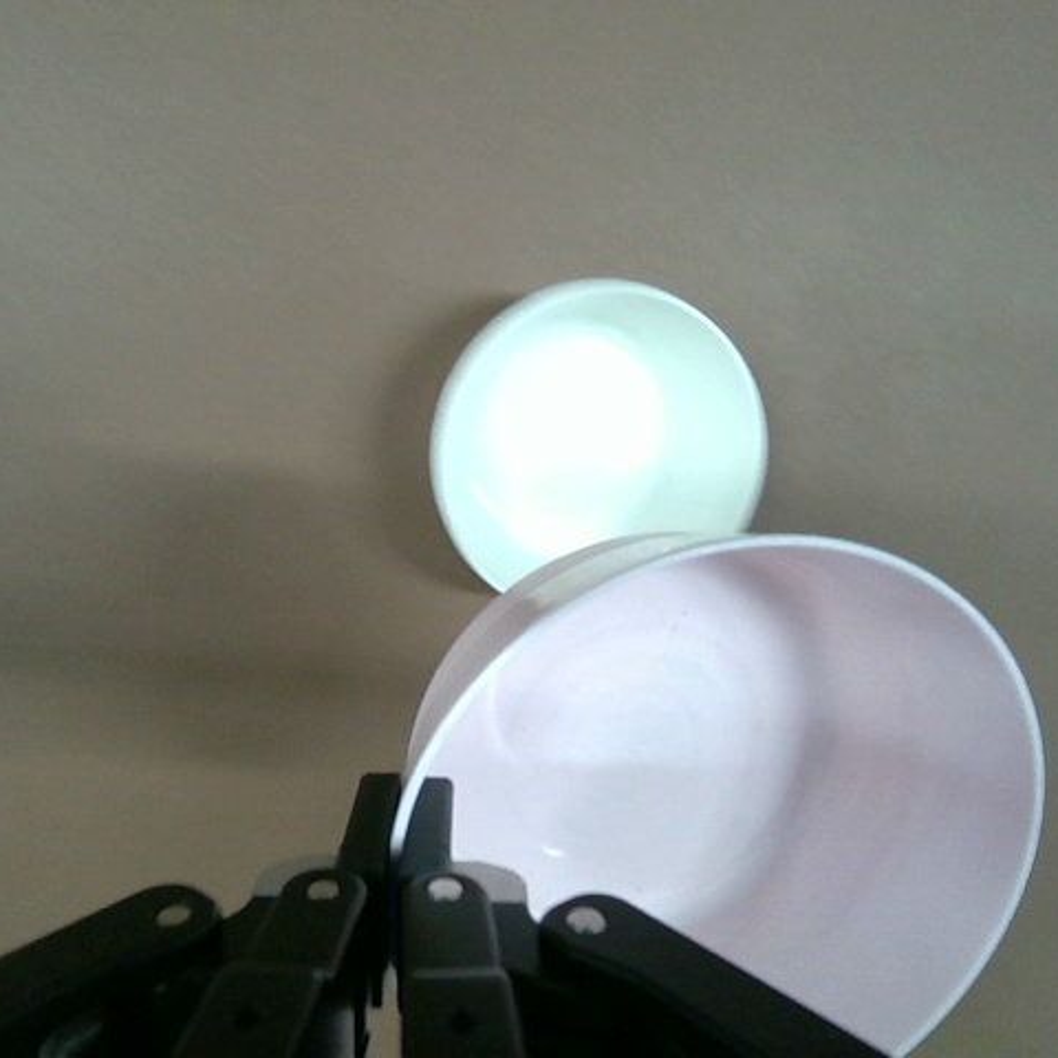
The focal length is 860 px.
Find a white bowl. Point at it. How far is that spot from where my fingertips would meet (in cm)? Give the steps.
Where the fingertips would meet: pixel (405, 861), depth ≈ 16.4 cm
White bowl: pixel (600, 417), depth ≈ 32.5 cm
Ahead = object depth − fingertip depth = 32.5 − 16.4 = 16.1 cm
Right of the fingertips ≈ 6.4 cm
Down from the fingertips ≈ -10.8 cm
Straight-line distance = √(ahead² + right² + down²) = √(16.1² + 6.4² + (-10.8)²) = 20.4 cm
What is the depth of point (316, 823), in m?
0.362
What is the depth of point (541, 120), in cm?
31.1
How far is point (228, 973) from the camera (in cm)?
9.3
